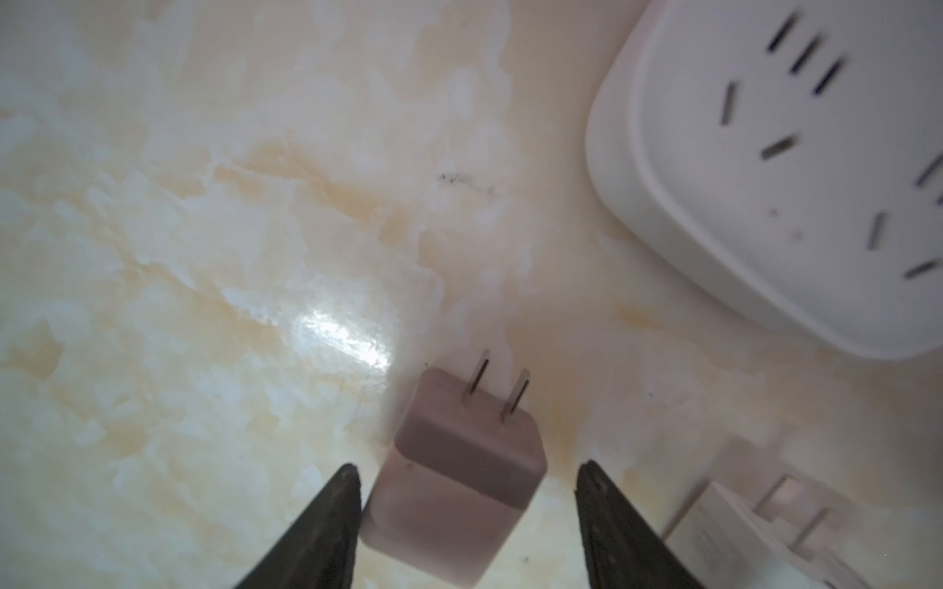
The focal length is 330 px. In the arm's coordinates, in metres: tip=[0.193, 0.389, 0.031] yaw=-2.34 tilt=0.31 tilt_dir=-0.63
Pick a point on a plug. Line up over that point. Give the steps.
Plug: pixel (459, 474)
Going straight down, the gripper lands at: (464, 484)
Gap right in the picture: about -0.001 m
Gap up in the picture: about 0.008 m
Picture right, in the arm's axes = (cos(yaw), sin(yaw)) = (cos(-2.34), sin(-2.34)) = (-0.696, -0.718)
Picture up, in the arm's axes = (-sin(yaw), cos(yaw)) = (0.718, -0.696)
Move = gap right * picture right + gap up * picture up = -0.001 * (-0.696, -0.718) + 0.008 * (0.718, -0.696) = (0.006, -0.005) m
Target = tip + move = (0.193, 0.389) + (0.006, -0.005) = (0.199, 0.384) m
Distance to move = sqrt(0.006^2 + (-0.005)^2) = 0.008 m
Lined up already (within 0.02 m)? 0.008 < 0.02, so yes
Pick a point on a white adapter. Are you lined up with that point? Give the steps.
White adapter: pixel (755, 535)
Going straight down, the gripper lands at: (464, 484)
Gap right in the picture: about 0.083 m
Gap up in the picture: about -0.014 m
Picture right, in the arm's axes = (cos(yaw), sin(yaw)) = (cos(-2.34), sin(-2.34)) = (-0.696, -0.718)
Picture up, in the arm's axes = (-sin(yaw), cos(yaw)) = (0.718, -0.696)
Move = gap right * picture right + gap up * picture up = 0.083 * (-0.696, -0.718) + (-0.014) * (0.718, -0.696) = (-0.068, -0.050) m
Target = tip + move = (0.193, 0.389) + (-0.068, -0.050) = (0.125, 0.339) m
Distance to move = sqrt((-0.068)^2 + (-0.050)^2) = 0.084 m
Lined up (within 0.02 m)? 0.084 >= 0.02, so no
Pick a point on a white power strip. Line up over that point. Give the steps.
White power strip: pixel (765, 178)
Going straight down, the gripper lands at: (464, 484)
Gap right in the picture: about 0.063 m
Gap up in the picture: about 0.076 m
Picture right, in the arm's axes = (cos(yaw), sin(yaw)) = (cos(-2.34), sin(-2.34)) = (-0.696, -0.718)
Picture up, in the arm's axes = (-sin(yaw), cos(yaw)) = (0.718, -0.696)
Move = gap right * picture right + gap up * picture up = 0.063 * (-0.696, -0.718) + 0.076 * (0.718, -0.696) = (0.011, -0.098) m
Target = tip + move = (0.193, 0.389) + (0.011, -0.098) = (0.204, 0.291) m
Distance to move = sqrt(0.011^2 + (-0.098)^2) = 0.099 m
Lined up already (within 0.02 m)? 0.099 >= 0.02, so no
